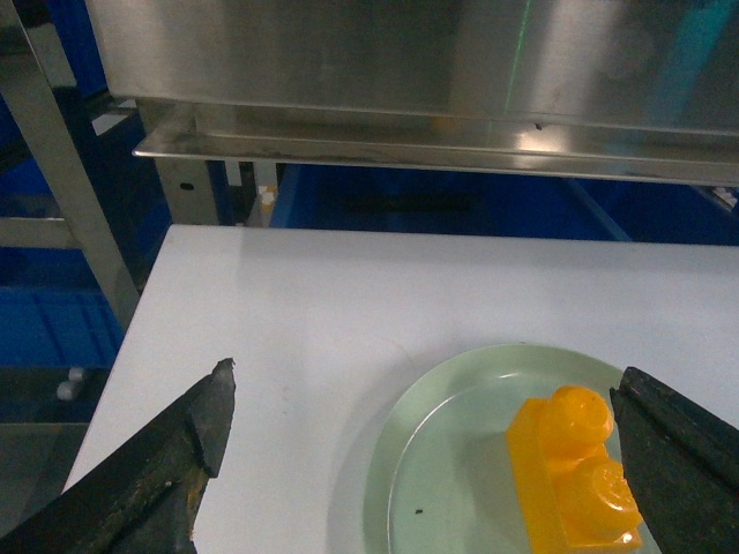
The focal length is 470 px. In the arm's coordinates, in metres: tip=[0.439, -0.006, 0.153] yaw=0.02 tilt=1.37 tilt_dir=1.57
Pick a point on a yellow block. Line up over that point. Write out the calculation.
Yellow block: at (572, 473)
Spot straight below the gripper: below the image
Error right in the image ≈ 0.071 m
Error up in the image ≈ 0.024 m
Image right, in the arm's axes = (cos(yaw), sin(yaw)) = (cos(0.02), sin(0.02)) = (1.000, 0.020)
Image up, in the arm's axes = (-sin(yaw), cos(yaw)) = (-0.020, 1.000)
Move = error right × image right + error up × image up = 0.071 × (1.000, 0.020) + 0.024 × (-0.020, 1.000) = (0.071, 0.025) m
New position = tip + move = (0.439, -0.006) + (0.071, 0.025) = (0.510, 0.019) m
Length of the move = √(0.071² + 0.025²) = 0.075 m
Lined up to begin with (within 0.02 m)? 0.075 ≥ 0.02, so no
